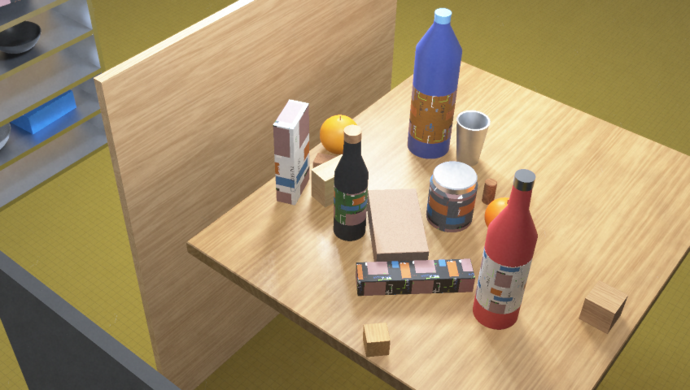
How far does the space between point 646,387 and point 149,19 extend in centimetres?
236.1

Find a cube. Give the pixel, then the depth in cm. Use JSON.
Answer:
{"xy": [376, 340], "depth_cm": 128.5}

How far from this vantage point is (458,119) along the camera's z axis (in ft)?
5.33

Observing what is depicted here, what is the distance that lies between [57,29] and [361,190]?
146.7cm

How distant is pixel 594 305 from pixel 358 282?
0.39m

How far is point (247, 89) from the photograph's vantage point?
1684 millimetres

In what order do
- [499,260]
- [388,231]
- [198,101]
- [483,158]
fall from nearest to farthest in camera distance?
1. [499,260]
2. [388,231]
3. [198,101]
4. [483,158]

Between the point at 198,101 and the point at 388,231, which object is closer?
the point at 388,231

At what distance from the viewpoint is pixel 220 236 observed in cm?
150.2

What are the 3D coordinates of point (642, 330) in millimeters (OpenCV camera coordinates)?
(798, 364, 2209)

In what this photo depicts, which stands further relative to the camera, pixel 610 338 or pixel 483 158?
pixel 483 158

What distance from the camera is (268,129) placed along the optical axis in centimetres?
180.4

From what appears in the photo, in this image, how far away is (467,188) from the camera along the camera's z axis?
1.45 meters

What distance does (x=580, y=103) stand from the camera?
9.810ft

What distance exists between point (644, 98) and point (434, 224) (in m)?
1.82

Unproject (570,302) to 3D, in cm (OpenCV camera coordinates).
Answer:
(38.4, 18.3, 140.0)

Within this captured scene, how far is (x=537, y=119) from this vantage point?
1790 mm

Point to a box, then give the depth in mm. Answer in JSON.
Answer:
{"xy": [396, 225], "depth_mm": 1460}

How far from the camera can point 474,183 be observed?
1.46 meters
